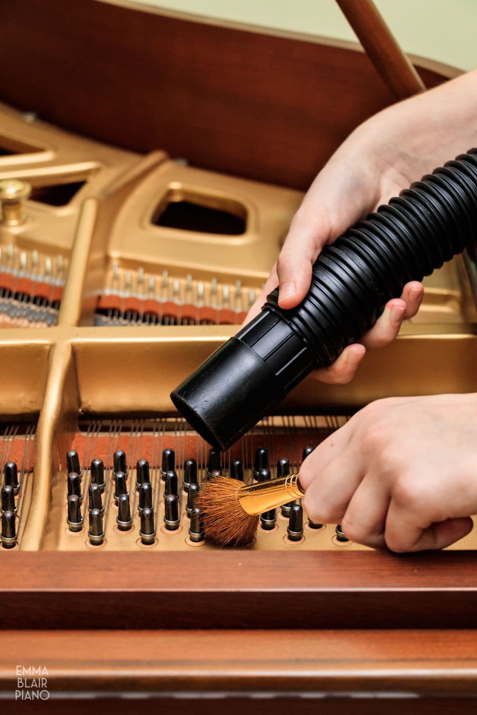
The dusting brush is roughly 3.6 centimetres across.
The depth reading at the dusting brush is 59.3 centimetres.
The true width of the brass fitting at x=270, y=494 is 1.4 centimetres.
